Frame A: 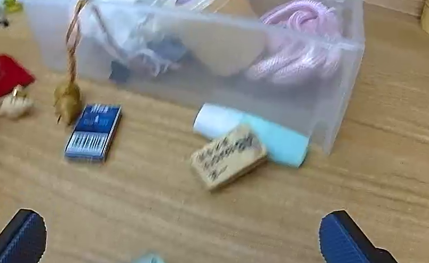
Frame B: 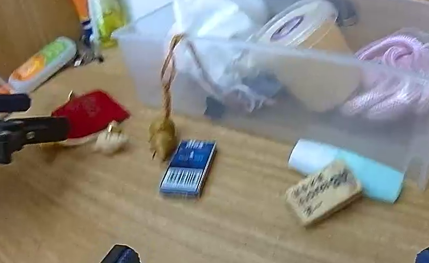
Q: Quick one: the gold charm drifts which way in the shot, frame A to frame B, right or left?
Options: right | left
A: right
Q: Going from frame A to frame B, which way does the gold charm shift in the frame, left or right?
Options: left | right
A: right
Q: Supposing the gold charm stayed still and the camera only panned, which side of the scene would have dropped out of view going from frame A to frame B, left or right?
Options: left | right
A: right
